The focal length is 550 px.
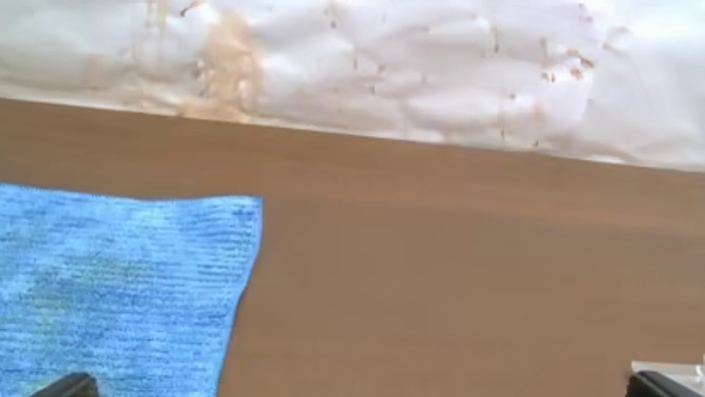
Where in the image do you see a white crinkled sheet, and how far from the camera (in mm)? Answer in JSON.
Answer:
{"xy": [378, 12], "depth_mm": 565}

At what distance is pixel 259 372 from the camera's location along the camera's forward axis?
1.037 ft

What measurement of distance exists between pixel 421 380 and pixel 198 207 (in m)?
0.23

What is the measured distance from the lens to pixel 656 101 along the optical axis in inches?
23.90

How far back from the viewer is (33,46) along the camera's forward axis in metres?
0.58

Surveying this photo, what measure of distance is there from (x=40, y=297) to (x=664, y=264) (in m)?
0.47

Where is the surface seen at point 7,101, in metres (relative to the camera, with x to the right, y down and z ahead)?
(-0.375, -0.105, 0.595)

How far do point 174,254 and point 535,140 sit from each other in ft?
1.38

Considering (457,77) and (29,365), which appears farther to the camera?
(457,77)

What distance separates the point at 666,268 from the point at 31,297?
0.48 m

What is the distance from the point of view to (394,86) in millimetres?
600

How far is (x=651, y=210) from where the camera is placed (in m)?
0.54

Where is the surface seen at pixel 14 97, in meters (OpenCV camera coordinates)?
(-0.372, -0.110, 0.602)

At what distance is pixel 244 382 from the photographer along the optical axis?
0.31 m

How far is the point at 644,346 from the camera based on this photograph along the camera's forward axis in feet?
1.21

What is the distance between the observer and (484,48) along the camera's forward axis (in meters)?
0.58

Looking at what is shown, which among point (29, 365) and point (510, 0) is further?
point (510, 0)
